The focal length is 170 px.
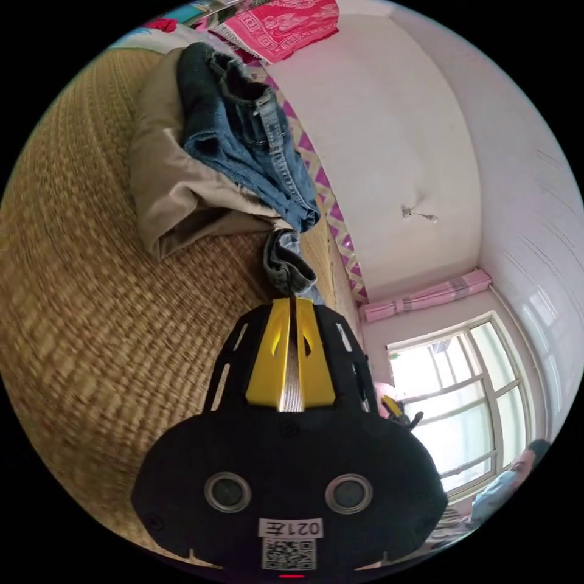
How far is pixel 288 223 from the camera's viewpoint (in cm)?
35.1

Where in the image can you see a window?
(462, 395)

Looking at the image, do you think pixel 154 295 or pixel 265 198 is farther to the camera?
pixel 265 198

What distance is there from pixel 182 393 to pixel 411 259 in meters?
2.864

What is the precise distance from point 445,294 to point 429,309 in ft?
1.142

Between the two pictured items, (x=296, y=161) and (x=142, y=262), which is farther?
(x=296, y=161)

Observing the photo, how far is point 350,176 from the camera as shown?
1.603m

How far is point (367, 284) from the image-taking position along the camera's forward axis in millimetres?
2584

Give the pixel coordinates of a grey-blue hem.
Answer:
(286, 261)

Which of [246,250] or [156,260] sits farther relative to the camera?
[246,250]

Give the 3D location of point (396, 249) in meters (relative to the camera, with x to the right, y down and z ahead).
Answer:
(1.462, -0.666, 2.133)

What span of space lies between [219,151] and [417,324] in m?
2.836

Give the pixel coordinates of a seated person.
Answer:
(516, 474)

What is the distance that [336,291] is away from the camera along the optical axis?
38.80 inches

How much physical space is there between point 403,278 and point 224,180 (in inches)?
115.27

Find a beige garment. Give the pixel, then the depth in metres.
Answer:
(176, 188), 0.089 metres

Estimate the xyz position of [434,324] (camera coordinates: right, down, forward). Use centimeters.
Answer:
(206.0, 40.7, 198.2)

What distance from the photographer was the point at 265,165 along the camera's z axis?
18.0 centimetres

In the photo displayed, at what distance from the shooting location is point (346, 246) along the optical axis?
2206mm

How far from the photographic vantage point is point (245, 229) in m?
0.242

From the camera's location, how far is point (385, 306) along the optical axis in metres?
2.424
